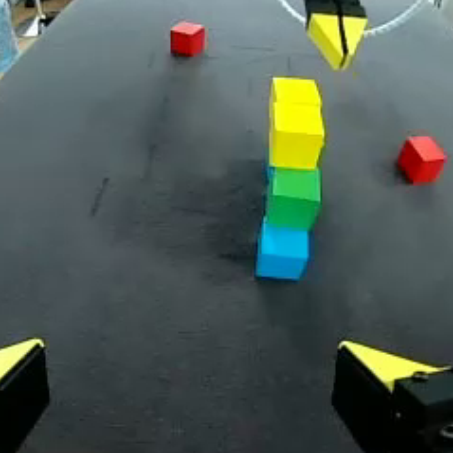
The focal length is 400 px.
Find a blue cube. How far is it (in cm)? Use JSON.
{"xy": [281, 245], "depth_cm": 24.8}
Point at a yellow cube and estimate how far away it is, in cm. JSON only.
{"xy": [298, 135], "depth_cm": 23.1}
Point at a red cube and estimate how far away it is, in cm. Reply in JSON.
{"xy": [421, 160], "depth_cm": 30.1}
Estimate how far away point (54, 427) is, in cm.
20.1
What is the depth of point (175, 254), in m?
0.281
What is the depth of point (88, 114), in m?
0.387
